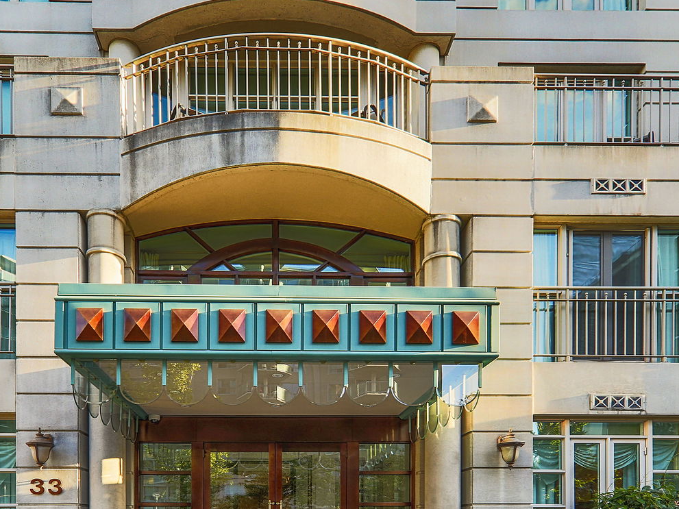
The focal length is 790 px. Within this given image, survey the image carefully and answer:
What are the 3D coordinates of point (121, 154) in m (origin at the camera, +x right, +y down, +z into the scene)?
(-3.11, -1.43, 11.14)

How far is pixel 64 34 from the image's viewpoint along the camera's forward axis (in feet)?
42.4

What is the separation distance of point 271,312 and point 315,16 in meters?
5.92

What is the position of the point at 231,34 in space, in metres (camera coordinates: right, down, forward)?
(-1.63, -3.31, 11.98)

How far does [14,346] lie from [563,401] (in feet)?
25.8

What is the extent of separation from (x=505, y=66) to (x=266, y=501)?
7915 millimetres

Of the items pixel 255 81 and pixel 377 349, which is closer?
pixel 377 349

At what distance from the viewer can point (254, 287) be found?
857cm

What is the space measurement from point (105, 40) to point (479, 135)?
6.13 meters

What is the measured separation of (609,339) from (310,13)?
671cm

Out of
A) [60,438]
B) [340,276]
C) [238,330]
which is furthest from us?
[340,276]

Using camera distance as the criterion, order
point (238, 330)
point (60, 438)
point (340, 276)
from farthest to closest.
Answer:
1. point (340, 276)
2. point (60, 438)
3. point (238, 330)

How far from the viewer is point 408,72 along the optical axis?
43.0ft

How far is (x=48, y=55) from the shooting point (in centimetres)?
1273

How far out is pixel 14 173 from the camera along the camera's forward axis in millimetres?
10977

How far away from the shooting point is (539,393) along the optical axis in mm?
11414

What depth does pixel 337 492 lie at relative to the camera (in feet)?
38.3

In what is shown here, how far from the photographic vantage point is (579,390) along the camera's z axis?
11.5m

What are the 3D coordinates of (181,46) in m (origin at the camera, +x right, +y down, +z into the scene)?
(-2.36, -3.10, 11.81)

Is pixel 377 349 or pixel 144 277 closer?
pixel 377 349

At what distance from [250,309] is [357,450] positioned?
4234 mm

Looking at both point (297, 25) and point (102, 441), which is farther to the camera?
point (297, 25)

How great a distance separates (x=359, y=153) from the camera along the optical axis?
10.9 m
